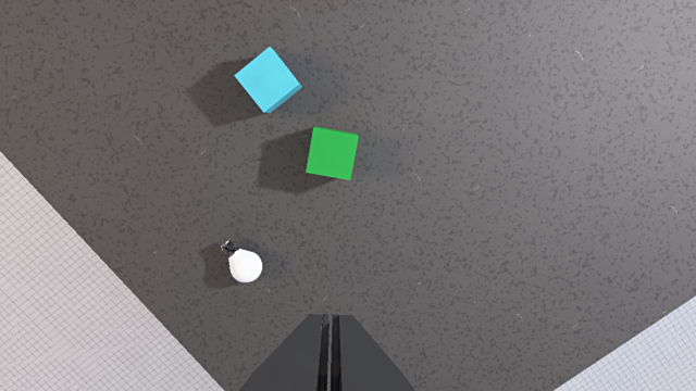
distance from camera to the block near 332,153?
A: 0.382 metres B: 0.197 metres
A

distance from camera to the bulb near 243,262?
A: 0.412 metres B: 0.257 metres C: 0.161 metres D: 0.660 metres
A

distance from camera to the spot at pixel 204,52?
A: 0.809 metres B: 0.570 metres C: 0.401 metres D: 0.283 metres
C

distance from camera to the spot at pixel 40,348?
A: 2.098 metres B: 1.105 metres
B

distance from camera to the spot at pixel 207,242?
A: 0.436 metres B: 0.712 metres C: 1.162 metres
A

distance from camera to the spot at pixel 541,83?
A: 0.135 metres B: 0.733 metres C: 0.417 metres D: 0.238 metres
C

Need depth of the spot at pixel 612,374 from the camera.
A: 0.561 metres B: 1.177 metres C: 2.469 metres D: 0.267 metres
B

